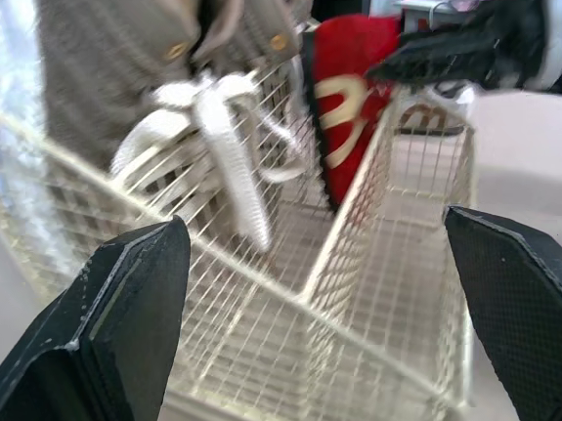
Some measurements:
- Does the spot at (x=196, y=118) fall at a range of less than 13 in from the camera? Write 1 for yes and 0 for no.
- 1
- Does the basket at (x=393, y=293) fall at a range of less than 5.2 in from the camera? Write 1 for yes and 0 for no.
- 0
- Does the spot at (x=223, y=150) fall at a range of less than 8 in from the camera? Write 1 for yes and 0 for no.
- 1
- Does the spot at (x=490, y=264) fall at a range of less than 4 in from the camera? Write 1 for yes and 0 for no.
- 1
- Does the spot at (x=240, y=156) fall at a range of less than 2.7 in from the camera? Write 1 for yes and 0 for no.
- 0
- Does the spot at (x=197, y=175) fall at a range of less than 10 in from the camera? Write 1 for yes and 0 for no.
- 1
